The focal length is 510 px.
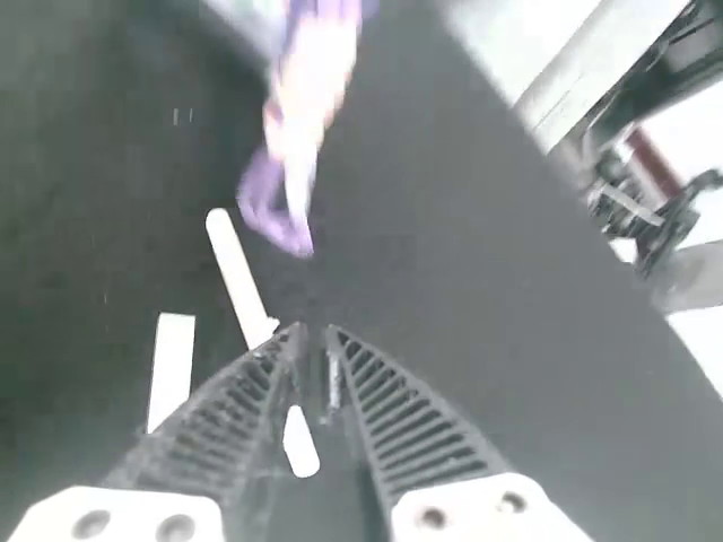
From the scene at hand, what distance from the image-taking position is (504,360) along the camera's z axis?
322 millimetres

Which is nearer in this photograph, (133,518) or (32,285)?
(133,518)

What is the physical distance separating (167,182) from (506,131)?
23.7 centimetres

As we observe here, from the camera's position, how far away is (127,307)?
0.243 m

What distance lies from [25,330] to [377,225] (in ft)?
0.612

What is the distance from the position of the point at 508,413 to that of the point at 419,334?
2.99 inches

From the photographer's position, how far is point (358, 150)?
12.41 inches

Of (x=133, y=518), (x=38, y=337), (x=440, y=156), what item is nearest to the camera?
(x=133, y=518)

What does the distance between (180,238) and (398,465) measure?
0.665ft

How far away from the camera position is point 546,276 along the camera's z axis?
1.156ft

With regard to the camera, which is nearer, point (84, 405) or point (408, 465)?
point (408, 465)

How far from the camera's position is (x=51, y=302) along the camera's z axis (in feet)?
0.760

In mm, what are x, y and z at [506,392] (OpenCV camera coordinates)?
(94, 77, 318)

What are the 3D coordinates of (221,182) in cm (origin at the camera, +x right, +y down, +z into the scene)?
(-7.2, -4.6, 27.6)

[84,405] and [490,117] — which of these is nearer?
[84,405]

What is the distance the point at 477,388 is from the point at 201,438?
245 millimetres

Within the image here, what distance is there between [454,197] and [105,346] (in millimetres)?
222

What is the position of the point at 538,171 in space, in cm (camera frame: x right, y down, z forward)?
(13.3, -7.0, 37.3)

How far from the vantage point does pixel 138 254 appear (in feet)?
0.822

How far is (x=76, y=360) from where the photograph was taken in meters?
0.230

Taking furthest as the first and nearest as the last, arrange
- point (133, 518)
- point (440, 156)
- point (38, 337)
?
point (440, 156) → point (38, 337) → point (133, 518)

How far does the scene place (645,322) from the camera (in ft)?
1.247

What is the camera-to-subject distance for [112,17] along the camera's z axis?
0.272 metres
